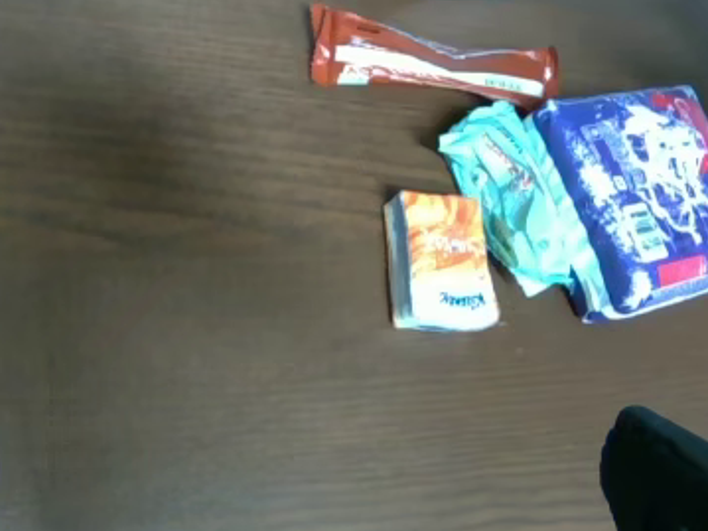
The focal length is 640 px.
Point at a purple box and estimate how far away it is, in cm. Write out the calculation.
Pixel: (677, 233)
Opposite edges: (632, 93), (678, 301)
Span in the image = sqrt((678 - 632)^2 + (301 - 93)^2) = 213 px
True span: about 12.6 cm
Distance from the camera = focal length * true span / span in the image = 640 * 12.6 / 213 = 37.9 cm
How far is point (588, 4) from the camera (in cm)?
50.1
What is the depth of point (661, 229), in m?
0.36
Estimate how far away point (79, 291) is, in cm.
31.2
